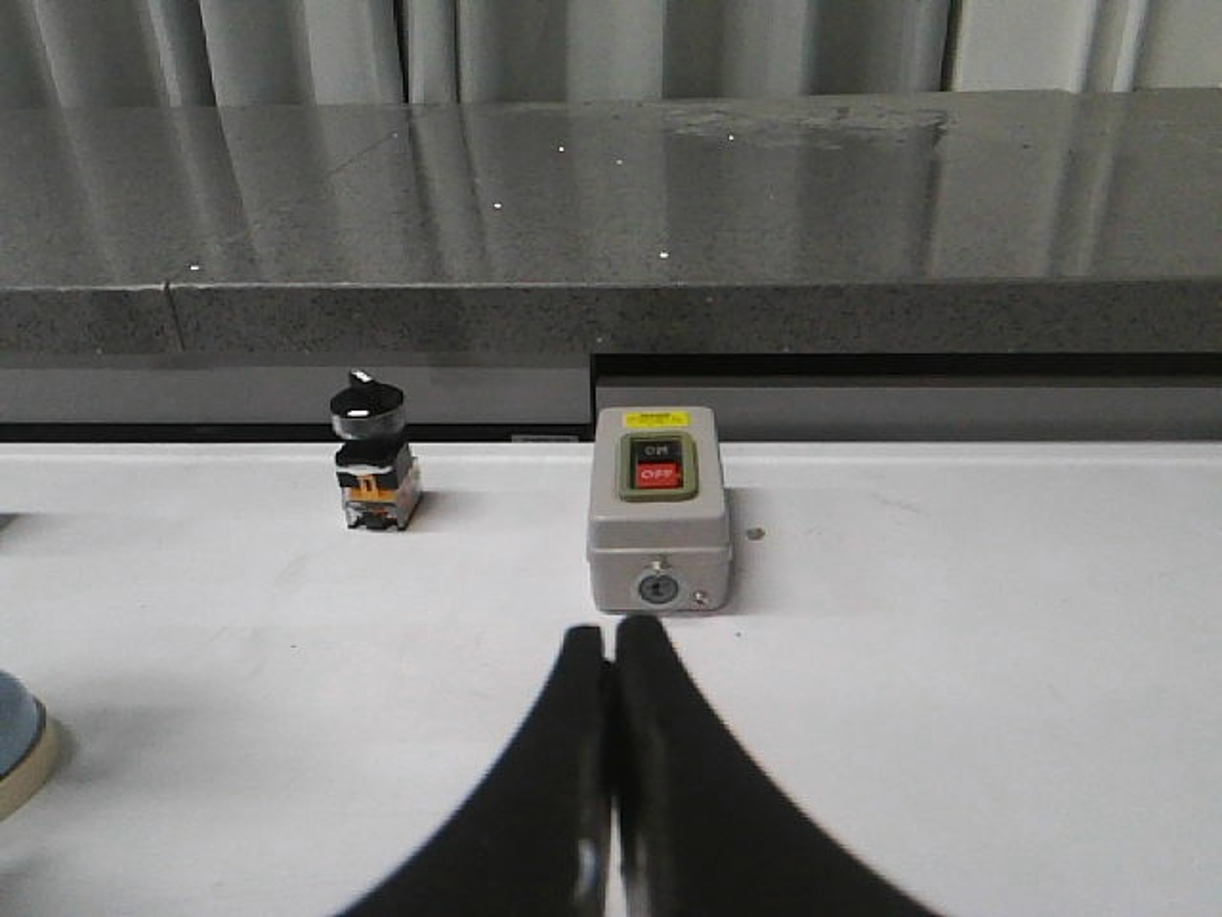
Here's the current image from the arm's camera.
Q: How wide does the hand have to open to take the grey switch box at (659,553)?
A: 5.6cm.
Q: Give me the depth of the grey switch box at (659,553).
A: 37.9cm.
